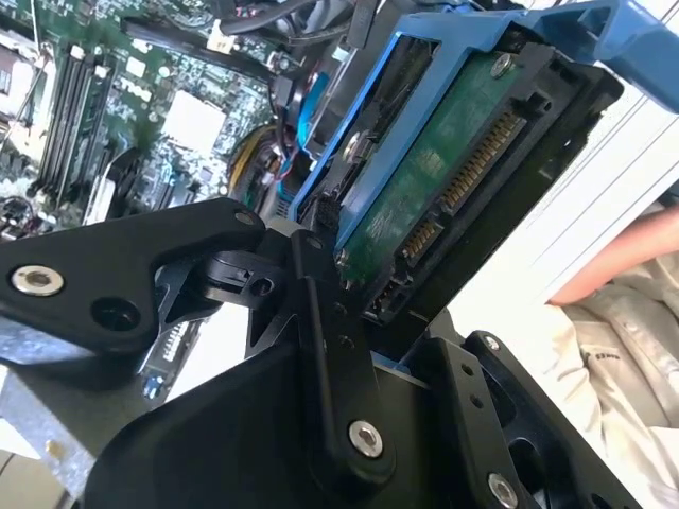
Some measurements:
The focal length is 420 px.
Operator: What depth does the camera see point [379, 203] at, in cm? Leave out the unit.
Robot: 12.5
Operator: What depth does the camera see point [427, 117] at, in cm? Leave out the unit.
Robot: 11.6
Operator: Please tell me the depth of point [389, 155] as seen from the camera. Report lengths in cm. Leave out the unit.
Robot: 12.7
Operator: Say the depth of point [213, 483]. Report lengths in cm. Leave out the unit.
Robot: 5.5
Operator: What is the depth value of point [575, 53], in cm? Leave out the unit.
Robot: 9.1
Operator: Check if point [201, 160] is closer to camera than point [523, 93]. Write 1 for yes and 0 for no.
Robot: 0
